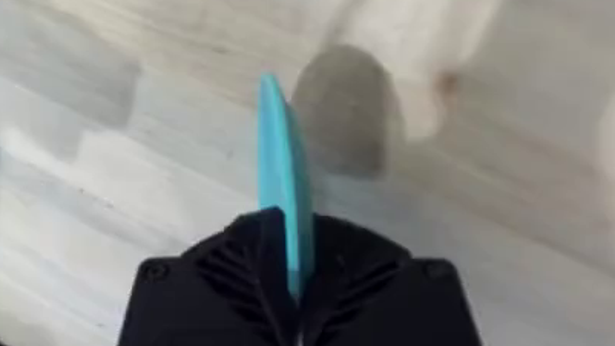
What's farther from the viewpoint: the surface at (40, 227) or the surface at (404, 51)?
The surface at (40, 227)
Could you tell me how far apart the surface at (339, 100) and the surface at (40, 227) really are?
217 mm
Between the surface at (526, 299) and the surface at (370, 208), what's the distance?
88 mm
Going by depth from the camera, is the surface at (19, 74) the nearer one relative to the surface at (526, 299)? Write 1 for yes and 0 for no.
0
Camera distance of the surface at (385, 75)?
264 mm
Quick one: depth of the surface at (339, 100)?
274 mm
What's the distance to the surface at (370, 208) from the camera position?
288 mm
